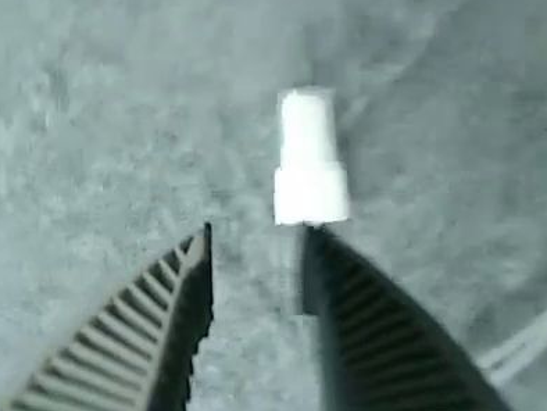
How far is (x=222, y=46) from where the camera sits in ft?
0.653

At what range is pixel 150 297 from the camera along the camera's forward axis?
0.113 m

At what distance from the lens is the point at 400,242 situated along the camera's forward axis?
0.197 metres

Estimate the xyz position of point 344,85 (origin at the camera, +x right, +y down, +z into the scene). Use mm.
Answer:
(23, -38, 195)

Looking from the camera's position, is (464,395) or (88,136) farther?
(88,136)

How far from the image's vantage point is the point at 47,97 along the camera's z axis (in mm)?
208

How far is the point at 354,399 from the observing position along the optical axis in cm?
8.9

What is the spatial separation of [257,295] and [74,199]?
68mm

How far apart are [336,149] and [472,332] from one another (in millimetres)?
71

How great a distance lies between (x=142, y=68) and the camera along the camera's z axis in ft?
0.666

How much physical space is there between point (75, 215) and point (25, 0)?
0.074 metres

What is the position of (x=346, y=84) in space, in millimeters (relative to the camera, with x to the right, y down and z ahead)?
(23, -38, 195)

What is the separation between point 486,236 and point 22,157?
0.152 meters

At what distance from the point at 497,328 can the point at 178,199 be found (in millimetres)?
108

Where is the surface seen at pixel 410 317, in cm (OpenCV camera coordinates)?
(2.3, 1.8, 10.4)

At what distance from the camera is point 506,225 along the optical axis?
0.193 meters

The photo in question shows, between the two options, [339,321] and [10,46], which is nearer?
[339,321]

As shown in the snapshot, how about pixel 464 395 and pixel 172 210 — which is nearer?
pixel 464 395

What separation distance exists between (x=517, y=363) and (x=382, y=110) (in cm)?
8.8

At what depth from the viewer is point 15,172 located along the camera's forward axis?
210 millimetres

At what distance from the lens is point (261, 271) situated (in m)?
0.203
